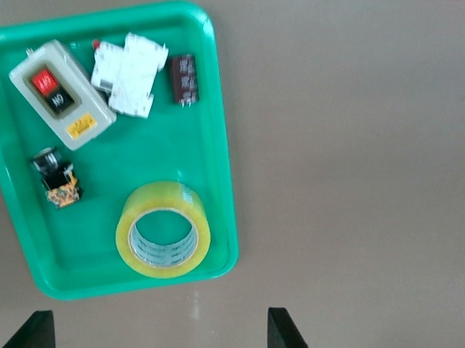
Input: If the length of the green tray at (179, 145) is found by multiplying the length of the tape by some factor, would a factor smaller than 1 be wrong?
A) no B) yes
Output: B
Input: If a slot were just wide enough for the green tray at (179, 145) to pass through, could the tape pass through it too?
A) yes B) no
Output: A
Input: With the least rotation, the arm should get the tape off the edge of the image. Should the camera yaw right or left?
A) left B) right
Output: B
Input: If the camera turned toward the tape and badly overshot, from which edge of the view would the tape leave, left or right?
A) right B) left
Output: A
